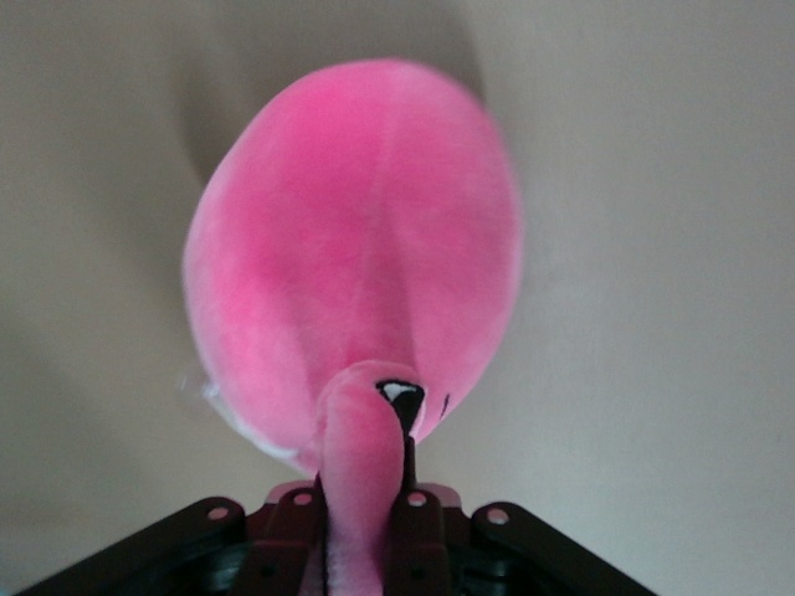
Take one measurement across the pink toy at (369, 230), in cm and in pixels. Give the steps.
True size ≈ 15.8 cm
Edge pixels: (265, 450), (443, 75)
Size in the image = sqrt((443 - 265)^2 + (450 - 75)^2) = 415 px
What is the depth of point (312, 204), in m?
0.162
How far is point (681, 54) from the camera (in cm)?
19.7
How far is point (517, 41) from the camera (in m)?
0.200
